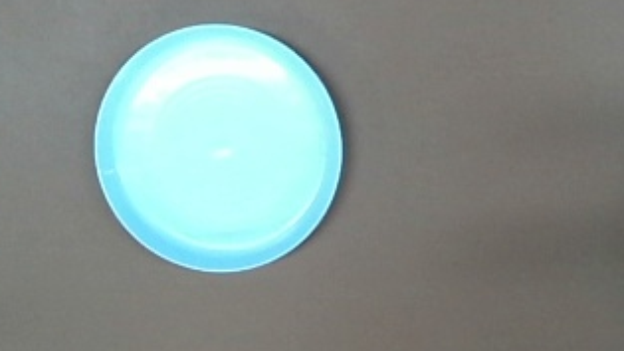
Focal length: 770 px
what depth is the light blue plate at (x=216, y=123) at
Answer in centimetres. Around 58.4 cm.
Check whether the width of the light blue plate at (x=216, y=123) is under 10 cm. No.
